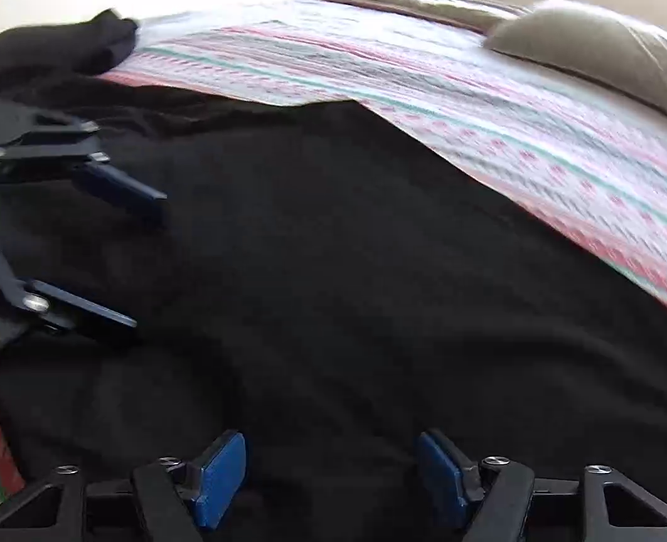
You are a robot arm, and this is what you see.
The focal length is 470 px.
In the comparison between the surface at (626, 37) and the surface at (356, 73), the closer to the camera is the surface at (356, 73).
Along the camera's viewing axis, the surface at (410, 189) is 0.272 m out.
Going straight from the surface at (638, 4) to the surface at (626, 37) covers 1.655 m.
The camera is separated from the surface at (213, 258) by 0.218 m.
From the look of it, the surface at (258, 481) is 0.125 m from the camera.
Measured in 3D, the distance from the surface at (258, 481) to the surface at (410, 189) is 0.195 m.
